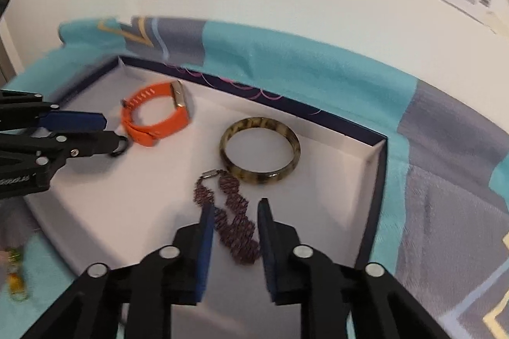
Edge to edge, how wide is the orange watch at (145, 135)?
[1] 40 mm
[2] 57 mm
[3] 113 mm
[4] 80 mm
2

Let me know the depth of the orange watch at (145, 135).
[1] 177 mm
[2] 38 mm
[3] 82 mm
1

